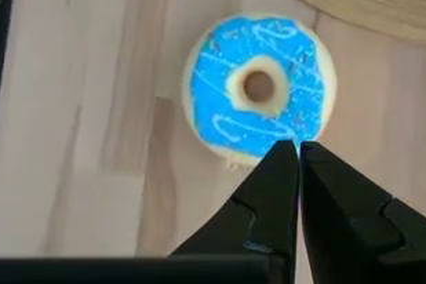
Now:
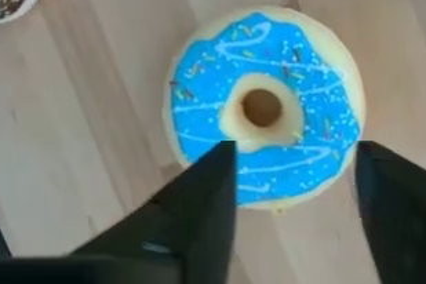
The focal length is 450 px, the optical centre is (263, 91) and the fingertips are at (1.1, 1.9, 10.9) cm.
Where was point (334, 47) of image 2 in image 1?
[329, 67]
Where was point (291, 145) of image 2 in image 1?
[269, 117]
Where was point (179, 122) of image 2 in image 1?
[201, 63]
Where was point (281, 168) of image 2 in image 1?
[254, 130]
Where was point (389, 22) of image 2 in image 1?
[369, 75]
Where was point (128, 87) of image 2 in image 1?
[167, 22]
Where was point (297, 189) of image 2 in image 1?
[257, 150]
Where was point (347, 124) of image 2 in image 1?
[313, 122]
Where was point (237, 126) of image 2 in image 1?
[236, 89]
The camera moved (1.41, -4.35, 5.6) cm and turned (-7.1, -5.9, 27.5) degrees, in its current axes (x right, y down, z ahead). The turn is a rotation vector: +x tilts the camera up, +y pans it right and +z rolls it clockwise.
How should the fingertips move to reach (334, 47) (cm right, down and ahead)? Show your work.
Same point in image 1: (329, 67)
Lens distortion: small
Corrected for the turn = (329, 67) rotated by (7.1, 5.9, -27.5) degrees = (344, -29)
Parallax in y = -29 - 47 = -76 px
Pixels from centre = -29 - 91 = -120 px
Depth = (focal length * move down - pixels from centre * move ahead) / parallax = (450 * (-4.35) - (-120) * 5.6) / (-76) = (-1957.5 - (-672)) / (-76) = -1285.5 / (-76) = 16.9 cm
Right of the camera = (x - centre x) * depth / focal length = (334 - 263) * 16.9 / 450 = 2.7 cm
Down from the camera = (y - centre y) * depth / focal length = (47 - 91) * 16.9 / 450 = -1.7 cm
From the fingertips = (right, down, depth) - fingertips = (2.7, -1.7, 16.9) - (1.1, 1.9, 10.9) = (1.6, -3.6, 6.0) cm
Between the fingers? no
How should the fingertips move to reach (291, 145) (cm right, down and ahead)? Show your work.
Same point in image 1: (269, 117)
Lens distortion: small
Corrected for the turn = (269, 117) rotated by (7.1, 5.9, -27.5) degrees = (312, 46)
Parallax in y = 46 - 145 = -99 px
Pixels from centre = 46 - 91 = -45 px
Depth = (focal length * move down - pixels from centre * move ahead) / parallax = (450 * (-4.35) - (-45) * 5.6) / (-99) = (-1957.5 - (-252)) / (-99) = -1705.5 / (-99) = 17.2 cm
Right of the camera = (x - centre x) * depth / focal length = (291 - 263) * 17.2 / 450 = 1.1 cm
Down from the camera = (y - centre y) * depth / focal length = (145 - 91) * 17.2 / 450 = 2.1 cm
From the fingertips = (right, down, depth) - fingertips = (1.1, 2.1, 17.2) - (1.1, 1.9, 10.9) = (0.0, 0.2, 6.3) cm
Between the fingers? no
